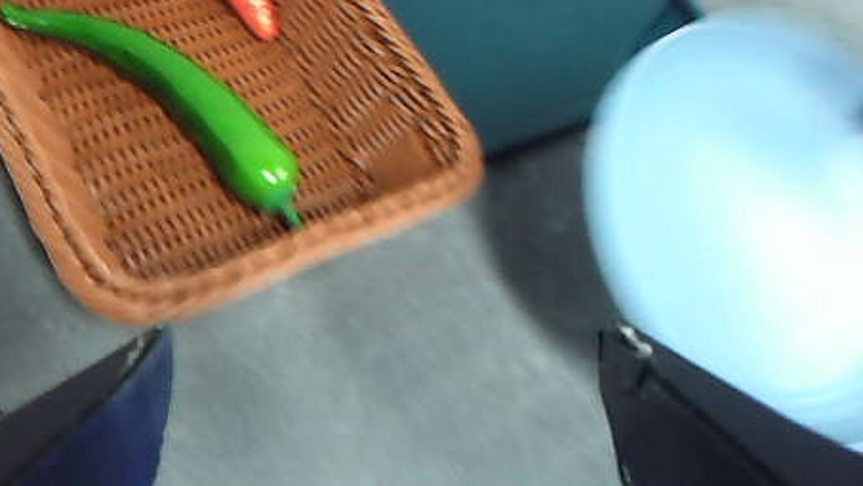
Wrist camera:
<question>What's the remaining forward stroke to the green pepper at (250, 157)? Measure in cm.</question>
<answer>25.1 cm</answer>
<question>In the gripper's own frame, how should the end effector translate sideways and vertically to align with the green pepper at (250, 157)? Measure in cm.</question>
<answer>left 6.2 cm, then down 5.6 cm</answer>
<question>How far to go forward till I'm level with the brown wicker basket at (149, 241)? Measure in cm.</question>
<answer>23.4 cm</answer>
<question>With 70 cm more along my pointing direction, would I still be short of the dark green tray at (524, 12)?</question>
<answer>no</answer>
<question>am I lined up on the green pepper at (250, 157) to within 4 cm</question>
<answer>no</answer>
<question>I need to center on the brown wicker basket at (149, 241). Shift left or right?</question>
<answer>left</answer>
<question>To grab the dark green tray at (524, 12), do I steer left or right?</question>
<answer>right</answer>
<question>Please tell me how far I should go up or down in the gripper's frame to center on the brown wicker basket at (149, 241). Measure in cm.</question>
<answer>down 8.9 cm</answer>
